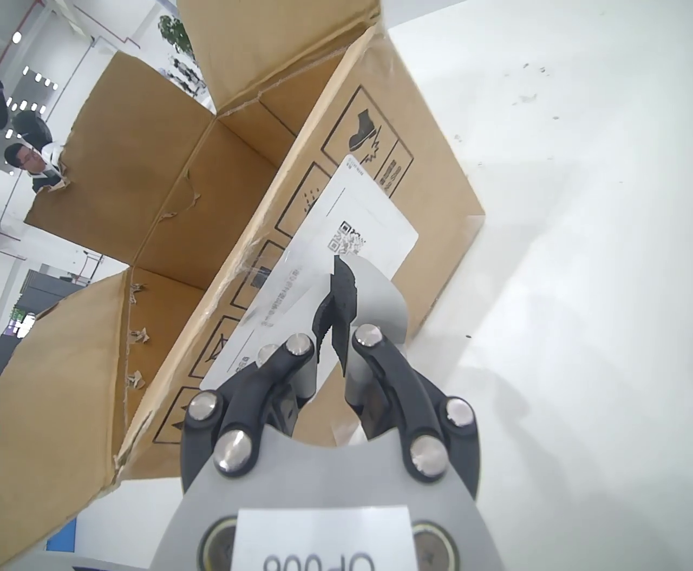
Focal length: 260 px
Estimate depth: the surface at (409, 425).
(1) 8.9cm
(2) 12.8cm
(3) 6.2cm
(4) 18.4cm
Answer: (3) 6.2cm
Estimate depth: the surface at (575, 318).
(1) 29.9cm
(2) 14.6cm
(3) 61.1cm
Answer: (2) 14.6cm
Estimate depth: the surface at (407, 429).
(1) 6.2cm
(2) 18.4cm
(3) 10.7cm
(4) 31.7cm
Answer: (1) 6.2cm
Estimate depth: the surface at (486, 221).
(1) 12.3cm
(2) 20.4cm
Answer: (2) 20.4cm
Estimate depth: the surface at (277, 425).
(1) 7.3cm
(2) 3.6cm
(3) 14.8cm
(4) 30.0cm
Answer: (1) 7.3cm
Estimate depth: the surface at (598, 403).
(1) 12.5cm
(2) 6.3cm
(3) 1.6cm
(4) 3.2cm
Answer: (1) 12.5cm
